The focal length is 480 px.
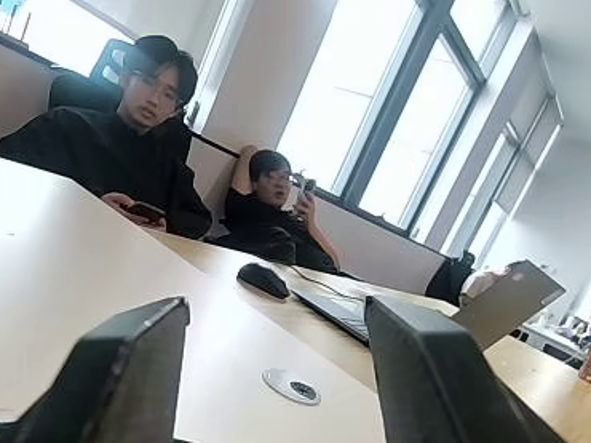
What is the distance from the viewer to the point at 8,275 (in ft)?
1.320

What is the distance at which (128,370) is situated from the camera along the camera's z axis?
0.214ft

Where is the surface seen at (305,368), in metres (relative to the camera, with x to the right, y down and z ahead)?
(0.012, 0.158, 0.509)

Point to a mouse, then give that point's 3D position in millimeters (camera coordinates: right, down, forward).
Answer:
(261, 280), at (-62, 106, 867)

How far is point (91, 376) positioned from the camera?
0.205 feet

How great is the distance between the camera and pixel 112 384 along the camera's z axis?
0.201ft

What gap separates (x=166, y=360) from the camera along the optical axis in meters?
0.083

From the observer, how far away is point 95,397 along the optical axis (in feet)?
0.194

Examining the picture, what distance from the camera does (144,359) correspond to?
0.072 m

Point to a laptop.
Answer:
(497, 307)

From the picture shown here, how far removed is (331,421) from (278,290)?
1.546 feet

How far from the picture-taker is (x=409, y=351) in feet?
0.242

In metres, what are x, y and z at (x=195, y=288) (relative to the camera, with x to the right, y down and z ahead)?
(-0.129, 0.086, 0.615)
